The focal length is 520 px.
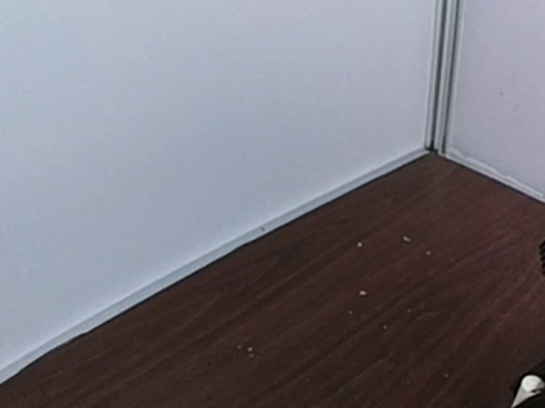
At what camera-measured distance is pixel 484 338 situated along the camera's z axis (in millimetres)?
463

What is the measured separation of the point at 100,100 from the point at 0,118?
0.328 feet

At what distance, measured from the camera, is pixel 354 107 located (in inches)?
27.95

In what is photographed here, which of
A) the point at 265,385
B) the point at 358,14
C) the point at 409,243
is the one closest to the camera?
the point at 265,385

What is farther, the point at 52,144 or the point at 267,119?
the point at 267,119

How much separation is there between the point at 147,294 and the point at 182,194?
0.119 m

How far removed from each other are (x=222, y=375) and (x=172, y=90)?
0.958 ft

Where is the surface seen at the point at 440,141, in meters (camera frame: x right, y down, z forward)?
(0.280, -0.111, 0.839)

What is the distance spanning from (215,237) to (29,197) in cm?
24.0

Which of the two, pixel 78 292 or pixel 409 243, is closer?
pixel 78 292

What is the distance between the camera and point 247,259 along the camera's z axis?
605 millimetres

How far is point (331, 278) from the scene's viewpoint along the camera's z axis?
0.559 meters

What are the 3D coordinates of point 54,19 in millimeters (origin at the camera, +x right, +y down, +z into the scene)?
(-202, -172, 430)

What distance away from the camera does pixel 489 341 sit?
0.458 m

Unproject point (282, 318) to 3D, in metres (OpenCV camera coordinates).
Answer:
(0.009, 0.116, 0.514)

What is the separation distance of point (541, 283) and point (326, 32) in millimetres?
402

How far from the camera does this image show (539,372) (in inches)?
10.55

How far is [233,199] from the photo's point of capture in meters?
0.635

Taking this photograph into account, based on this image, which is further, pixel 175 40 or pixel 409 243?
pixel 409 243

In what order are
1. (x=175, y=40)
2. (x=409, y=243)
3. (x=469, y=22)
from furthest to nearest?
(x=469, y=22) → (x=409, y=243) → (x=175, y=40)

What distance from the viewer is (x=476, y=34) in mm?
727

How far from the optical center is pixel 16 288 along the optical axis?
48.8 centimetres

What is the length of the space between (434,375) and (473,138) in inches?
19.26
